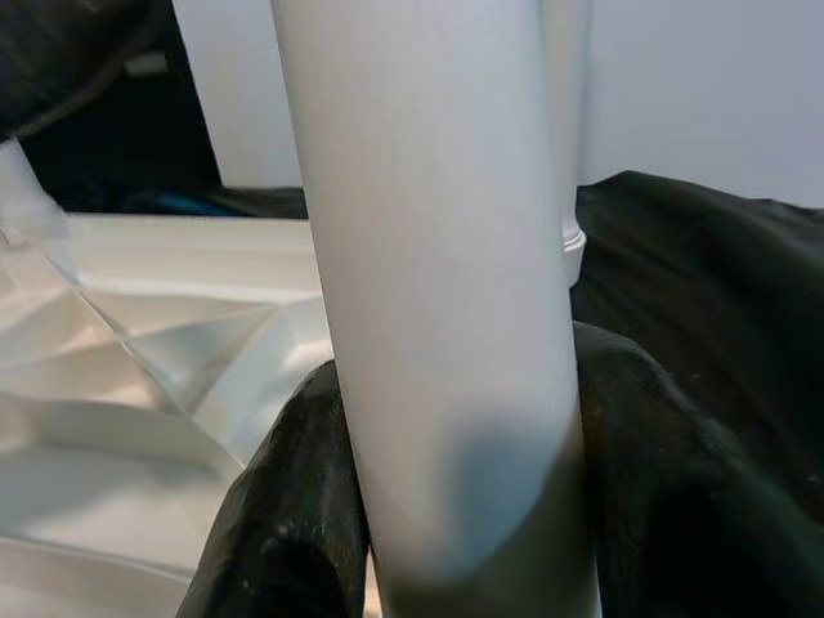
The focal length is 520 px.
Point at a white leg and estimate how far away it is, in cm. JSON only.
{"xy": [419, 97], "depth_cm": 5.7}
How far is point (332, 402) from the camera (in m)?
0.069
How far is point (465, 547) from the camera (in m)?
0.063
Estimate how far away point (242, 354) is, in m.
0.311
